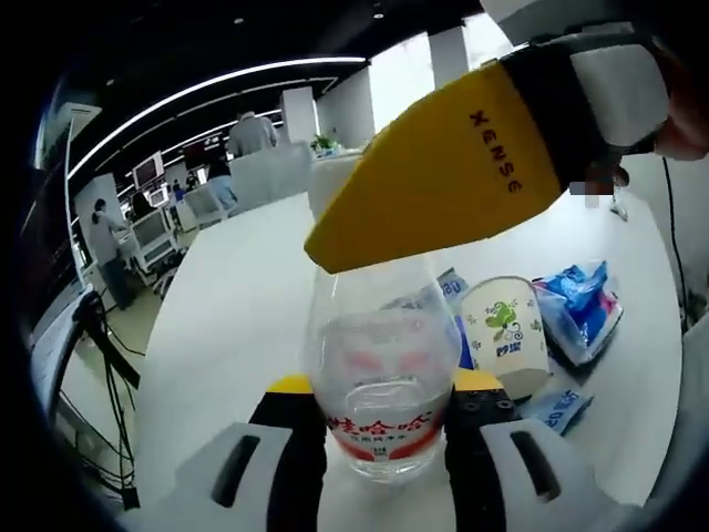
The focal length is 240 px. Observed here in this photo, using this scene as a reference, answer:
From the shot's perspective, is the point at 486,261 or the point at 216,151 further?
the point at 216,151

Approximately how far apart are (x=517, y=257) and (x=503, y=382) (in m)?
0.27

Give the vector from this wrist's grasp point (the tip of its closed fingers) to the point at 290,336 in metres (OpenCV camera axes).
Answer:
(-0.095, 0.022, 0.124)

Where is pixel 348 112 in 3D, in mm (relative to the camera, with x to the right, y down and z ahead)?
(-629, -3580, 4342)

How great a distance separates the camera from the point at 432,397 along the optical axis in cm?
6.9

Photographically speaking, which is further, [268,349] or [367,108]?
[367,108]

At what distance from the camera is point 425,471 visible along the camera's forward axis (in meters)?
0.12

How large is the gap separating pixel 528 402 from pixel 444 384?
13.8cm

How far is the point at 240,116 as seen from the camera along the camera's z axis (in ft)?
5.93

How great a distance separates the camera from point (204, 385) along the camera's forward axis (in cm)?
18.6

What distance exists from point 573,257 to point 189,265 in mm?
847

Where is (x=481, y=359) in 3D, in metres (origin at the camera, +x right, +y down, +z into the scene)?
(0.067, 0.055, 0.132)

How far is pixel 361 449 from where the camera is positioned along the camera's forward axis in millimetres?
75

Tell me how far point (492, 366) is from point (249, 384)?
0.717 ft

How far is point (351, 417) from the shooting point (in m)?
0.07

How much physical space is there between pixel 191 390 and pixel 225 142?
10.614 ft

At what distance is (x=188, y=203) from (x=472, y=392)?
268.2 cm

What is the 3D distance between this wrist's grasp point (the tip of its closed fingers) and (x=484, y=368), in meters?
0.07

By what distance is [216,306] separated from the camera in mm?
307

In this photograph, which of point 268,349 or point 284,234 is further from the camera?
point 284,234

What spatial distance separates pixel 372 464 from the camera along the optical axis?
0.08m

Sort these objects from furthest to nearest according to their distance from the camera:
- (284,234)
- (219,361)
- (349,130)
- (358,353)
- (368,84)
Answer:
(349,130) → (368,84) → (284,234) → (219,361) → (358,353)

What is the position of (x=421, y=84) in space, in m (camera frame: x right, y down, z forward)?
(0.664, -2.768, 2.595)

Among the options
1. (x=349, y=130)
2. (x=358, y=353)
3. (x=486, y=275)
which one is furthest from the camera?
(x=349, y=130)

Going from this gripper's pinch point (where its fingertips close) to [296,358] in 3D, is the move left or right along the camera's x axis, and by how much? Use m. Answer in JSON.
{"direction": "left", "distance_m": 0.080}

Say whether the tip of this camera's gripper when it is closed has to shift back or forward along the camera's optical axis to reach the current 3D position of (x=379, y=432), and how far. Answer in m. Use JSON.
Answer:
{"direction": "back", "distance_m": 0.057}

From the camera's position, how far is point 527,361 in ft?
0.39
